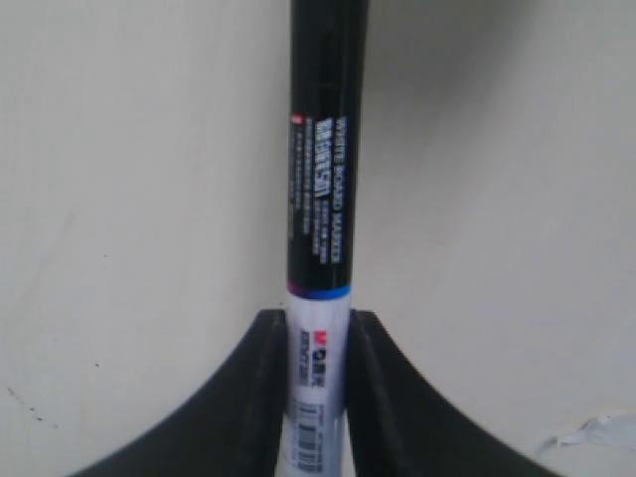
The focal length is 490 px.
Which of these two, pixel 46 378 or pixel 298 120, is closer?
pixel 298 120

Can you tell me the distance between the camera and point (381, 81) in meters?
0.131

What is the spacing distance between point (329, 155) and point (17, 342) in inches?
5.44

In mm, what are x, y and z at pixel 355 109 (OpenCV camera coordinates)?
(7, -20, 92)

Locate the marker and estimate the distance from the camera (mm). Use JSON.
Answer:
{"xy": [320, 199], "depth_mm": 94}

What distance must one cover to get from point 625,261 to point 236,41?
0.136 metres

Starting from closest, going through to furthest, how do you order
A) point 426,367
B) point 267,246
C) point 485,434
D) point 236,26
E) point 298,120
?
1. point 485,434
2. point 298,120
3. point 236,26
4. point 267,246
5. point 426,367

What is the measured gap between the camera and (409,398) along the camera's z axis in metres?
0.079

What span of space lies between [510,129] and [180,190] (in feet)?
0.314

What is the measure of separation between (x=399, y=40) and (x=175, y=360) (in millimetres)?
126

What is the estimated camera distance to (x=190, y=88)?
0.433 feet

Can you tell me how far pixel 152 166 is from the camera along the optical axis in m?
0.141

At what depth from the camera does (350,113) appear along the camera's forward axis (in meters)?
0.091

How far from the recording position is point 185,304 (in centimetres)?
16.1

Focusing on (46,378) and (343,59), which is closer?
(343,59)

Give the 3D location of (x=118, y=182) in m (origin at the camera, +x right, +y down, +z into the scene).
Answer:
(-0.057, -0.010, 0.143)

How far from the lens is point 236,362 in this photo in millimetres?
90

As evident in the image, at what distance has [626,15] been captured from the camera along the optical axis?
12.6 cm
